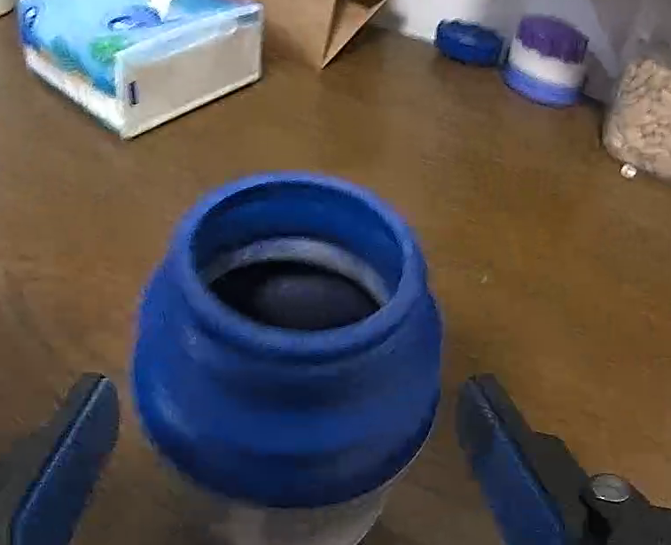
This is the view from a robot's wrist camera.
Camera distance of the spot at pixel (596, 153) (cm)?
Roughly 31.2 cm.

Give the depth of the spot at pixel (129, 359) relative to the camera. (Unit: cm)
Estimated at 18.0 cm.

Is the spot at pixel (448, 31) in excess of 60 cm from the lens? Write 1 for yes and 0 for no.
0

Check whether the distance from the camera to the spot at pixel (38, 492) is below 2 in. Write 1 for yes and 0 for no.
0

